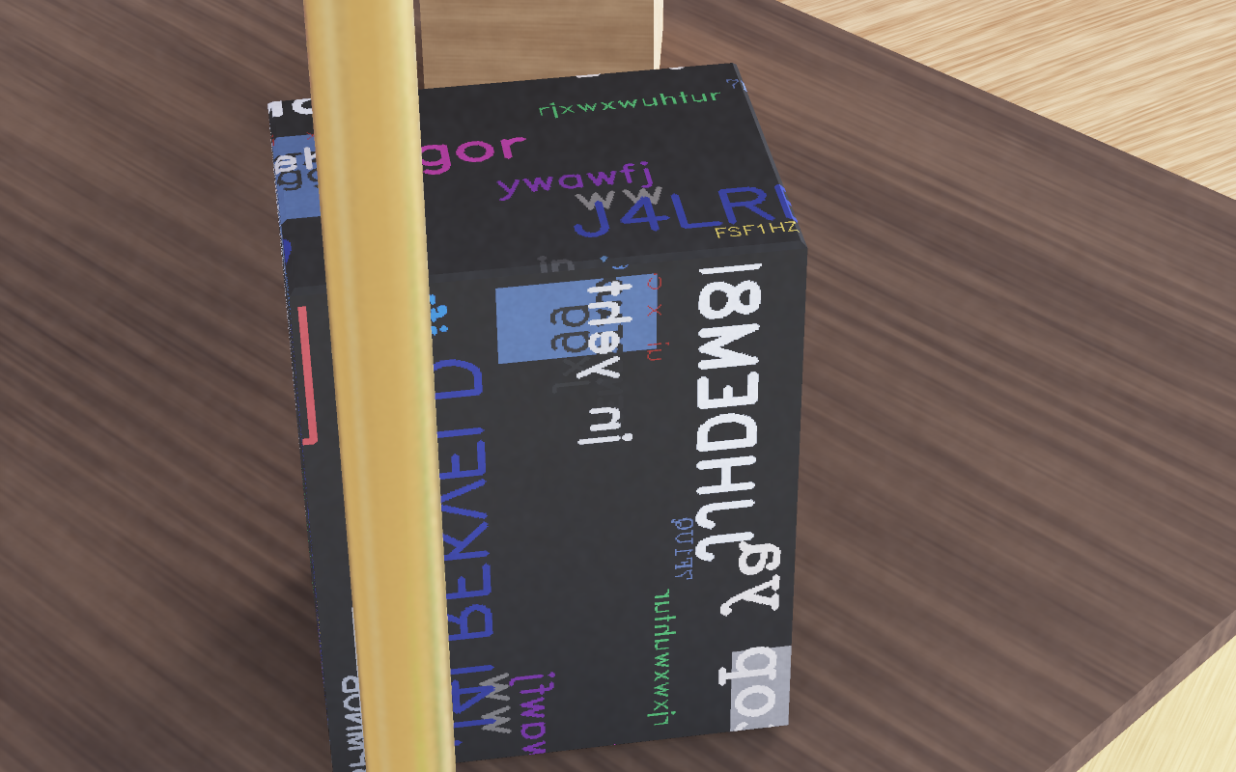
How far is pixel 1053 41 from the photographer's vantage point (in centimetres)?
271.1

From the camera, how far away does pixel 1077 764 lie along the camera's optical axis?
1.404 ft

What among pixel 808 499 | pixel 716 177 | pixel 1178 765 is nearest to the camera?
pixel 716 177

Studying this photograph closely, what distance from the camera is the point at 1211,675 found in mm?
1017

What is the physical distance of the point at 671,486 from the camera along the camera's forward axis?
1.299ft

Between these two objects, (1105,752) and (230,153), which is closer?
(230,153)

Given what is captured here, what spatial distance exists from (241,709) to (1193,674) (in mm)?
647

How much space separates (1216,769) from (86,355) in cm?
57.8

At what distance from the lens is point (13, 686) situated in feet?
1.432

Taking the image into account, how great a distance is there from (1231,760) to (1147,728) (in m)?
0.032

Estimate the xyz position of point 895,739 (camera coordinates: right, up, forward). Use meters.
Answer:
(0.042, -0.054, 0.426)

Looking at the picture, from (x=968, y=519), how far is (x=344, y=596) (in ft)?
0.395

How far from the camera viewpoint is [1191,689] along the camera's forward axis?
1012mm

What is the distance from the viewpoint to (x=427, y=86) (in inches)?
22.21

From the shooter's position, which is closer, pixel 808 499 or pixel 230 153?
pixel 808 499

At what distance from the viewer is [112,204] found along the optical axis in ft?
1.802

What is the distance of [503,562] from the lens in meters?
0.399

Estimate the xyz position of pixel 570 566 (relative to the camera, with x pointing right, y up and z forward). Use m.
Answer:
(-0.007, -0.026, 0.402)

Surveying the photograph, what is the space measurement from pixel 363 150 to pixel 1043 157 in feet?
1.098

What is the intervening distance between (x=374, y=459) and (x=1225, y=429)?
10.12 inches

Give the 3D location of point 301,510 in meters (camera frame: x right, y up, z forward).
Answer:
(-0.053, -0.021, 0.471)

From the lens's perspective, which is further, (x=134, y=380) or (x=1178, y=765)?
(x=1178, y=765)

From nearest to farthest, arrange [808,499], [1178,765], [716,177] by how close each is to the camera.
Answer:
1. [716,177]
2. [808,499]
3. [1178,765]
